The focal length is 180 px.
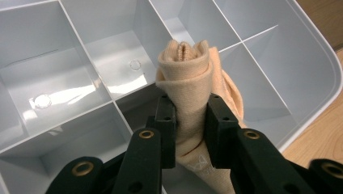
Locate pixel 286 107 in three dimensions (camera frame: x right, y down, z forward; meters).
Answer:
(0.098, 0.009, 0.149)

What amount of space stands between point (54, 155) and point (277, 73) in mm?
234

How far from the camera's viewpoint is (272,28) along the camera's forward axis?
0.177m

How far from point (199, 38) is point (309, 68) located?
0.115 meters

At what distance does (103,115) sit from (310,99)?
174mm

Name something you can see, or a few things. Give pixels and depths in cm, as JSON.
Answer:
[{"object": "rolled beige sock", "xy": [190, 85], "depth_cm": 8.1}]

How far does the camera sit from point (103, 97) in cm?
14.5

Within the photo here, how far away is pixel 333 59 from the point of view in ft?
0.508

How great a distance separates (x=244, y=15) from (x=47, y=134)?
222mm

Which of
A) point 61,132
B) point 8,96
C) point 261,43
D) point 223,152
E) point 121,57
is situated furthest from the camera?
point 261,43

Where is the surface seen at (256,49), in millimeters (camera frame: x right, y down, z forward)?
(100, -57, 204)

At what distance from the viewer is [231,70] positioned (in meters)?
0.182

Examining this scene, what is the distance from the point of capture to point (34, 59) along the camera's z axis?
15.0 cm

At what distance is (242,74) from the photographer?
6.77 inches

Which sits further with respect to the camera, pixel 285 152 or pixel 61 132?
pixel 285 152

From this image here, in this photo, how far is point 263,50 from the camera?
0.204m

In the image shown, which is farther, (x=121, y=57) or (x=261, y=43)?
(x=261, y=43)

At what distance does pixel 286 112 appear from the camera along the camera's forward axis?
151mm
